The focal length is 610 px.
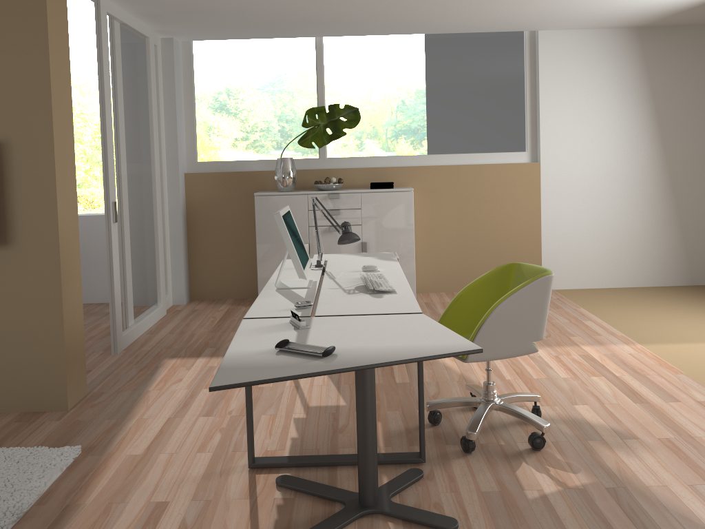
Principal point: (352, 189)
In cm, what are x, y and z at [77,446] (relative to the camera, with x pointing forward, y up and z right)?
(294, -125, -133)

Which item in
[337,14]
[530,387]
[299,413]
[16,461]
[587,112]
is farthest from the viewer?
[587,112]

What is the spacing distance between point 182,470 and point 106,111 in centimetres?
267

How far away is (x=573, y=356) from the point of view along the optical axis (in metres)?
4.13

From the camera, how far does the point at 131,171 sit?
4.93m

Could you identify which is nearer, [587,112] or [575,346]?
[575,346]

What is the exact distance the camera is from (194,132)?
245 inches

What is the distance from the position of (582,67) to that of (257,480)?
5073 millimetres

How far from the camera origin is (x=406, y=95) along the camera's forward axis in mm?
6225

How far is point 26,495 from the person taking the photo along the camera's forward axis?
2521mm

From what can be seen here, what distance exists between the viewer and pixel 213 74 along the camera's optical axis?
6.21m

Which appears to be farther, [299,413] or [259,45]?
[259,45]

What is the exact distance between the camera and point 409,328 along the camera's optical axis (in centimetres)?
245

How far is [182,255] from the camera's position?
6.00 meters

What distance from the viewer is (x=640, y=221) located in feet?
20.3

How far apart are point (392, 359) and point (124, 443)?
174 cm

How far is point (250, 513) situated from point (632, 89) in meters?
5.43

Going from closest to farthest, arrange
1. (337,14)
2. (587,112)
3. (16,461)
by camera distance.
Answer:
1. (16,461)
2. (337,14)
3. (587,112)

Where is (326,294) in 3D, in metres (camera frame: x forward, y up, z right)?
(3.13, -0.54, -0.13)

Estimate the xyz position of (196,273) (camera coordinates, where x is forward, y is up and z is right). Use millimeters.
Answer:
(6198, -855, -1595)

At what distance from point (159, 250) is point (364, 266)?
8.39 ft

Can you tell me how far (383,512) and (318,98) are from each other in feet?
14.6

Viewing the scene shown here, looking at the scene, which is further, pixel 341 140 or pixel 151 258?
pixel 341 140
